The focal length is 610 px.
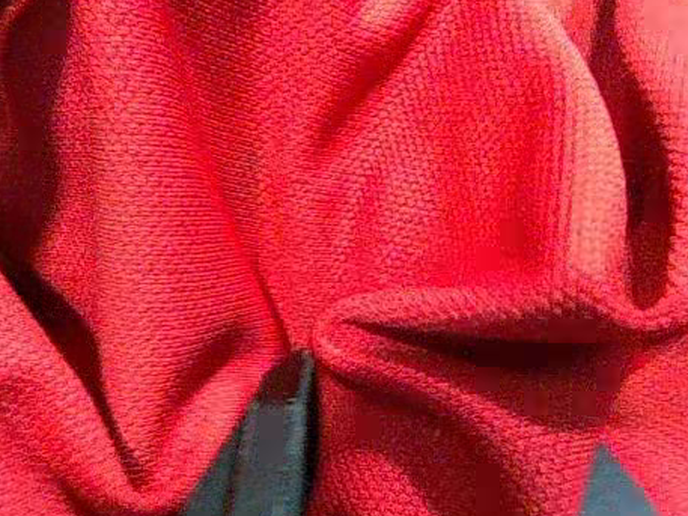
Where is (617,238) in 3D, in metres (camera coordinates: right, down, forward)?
(0.028, -0.002, 0.064)

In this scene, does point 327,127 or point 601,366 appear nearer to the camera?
point 601,366

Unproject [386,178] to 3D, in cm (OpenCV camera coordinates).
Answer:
(0.6, -1.2, 9.0)

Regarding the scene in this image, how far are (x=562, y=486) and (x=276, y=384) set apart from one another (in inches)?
1.51

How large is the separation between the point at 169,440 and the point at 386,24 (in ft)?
0.217

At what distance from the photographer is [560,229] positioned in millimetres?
64

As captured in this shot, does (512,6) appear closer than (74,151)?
Yes

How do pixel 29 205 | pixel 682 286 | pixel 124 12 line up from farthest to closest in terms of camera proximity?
1. pixel 29 205
2. pixel 124 12
3. pixel 682 286

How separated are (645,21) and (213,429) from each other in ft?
0.264

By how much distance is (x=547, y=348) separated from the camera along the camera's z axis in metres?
0.071

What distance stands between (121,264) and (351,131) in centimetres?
3.9

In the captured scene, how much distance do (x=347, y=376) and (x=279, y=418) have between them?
10mm

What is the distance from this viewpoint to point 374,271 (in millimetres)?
91

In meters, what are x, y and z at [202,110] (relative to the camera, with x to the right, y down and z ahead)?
(-0.022, -0.022, 0.093)

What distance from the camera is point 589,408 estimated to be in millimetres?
66

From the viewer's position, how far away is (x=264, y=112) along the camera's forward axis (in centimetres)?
9.3

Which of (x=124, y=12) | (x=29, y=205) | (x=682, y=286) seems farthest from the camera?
(x=29, y=205)

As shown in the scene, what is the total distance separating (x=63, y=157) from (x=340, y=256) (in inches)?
1.90

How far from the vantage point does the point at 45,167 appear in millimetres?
101

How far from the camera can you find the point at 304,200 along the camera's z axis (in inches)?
3.78

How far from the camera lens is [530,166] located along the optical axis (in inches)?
2.79

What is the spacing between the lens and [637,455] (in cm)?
8.8
